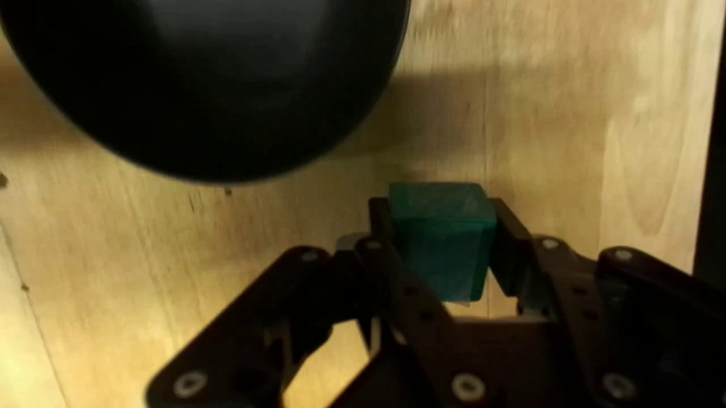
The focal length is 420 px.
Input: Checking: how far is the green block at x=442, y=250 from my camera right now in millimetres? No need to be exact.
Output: 152
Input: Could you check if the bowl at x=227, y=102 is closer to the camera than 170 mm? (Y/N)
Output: N.
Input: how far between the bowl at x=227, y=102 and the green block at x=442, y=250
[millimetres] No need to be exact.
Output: 180
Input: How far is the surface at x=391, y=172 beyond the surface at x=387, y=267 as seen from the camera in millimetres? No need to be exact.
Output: 175
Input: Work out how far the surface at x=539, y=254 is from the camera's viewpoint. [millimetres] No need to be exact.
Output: 122
